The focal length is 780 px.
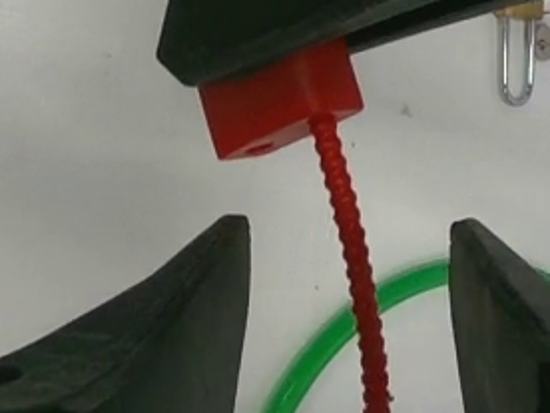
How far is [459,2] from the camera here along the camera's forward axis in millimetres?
141

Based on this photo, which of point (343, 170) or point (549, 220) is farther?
point (549, 220)

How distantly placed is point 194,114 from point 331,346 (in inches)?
4.71

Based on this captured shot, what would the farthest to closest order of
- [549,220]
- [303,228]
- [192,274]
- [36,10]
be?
[549,220] → [303,228] → [36,10] → [192,274]

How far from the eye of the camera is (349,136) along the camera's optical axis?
14.32 inches

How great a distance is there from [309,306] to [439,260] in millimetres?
77

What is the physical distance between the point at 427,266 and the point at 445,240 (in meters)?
0.02

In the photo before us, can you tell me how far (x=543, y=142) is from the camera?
1.401ft

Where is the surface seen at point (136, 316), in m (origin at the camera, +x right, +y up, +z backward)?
(-0.017, -0.013, -0.099)

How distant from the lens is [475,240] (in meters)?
0.13

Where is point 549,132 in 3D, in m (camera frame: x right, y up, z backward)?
(0.155, 0.041, -0.428)

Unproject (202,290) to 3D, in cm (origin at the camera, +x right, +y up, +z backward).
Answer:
(-1.0, -1.1, -10.8)

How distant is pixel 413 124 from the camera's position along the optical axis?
38.1 centimetres

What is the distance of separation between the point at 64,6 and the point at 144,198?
8.0 centimetres

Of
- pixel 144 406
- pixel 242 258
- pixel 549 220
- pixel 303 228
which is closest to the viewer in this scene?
pixel 144 406

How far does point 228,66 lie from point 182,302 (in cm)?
6.1

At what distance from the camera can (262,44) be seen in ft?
0.46

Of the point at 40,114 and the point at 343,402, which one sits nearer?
the point at 40,114

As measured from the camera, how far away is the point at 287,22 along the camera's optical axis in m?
0.13

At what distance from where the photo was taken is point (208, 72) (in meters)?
0.15

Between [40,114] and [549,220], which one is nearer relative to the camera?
[40,114]

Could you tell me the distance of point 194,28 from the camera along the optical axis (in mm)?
153

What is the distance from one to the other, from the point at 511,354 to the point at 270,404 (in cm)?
26.8
